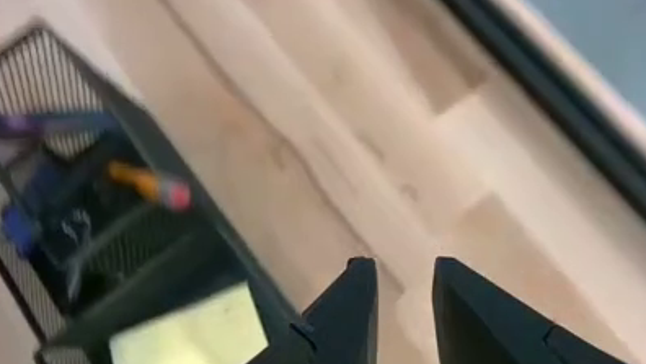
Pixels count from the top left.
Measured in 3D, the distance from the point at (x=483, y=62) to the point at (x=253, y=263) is 18 cm.
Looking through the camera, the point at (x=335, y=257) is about 30 cm away.
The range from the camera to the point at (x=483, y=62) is 32 cm.
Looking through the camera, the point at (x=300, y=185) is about 31 cm away.
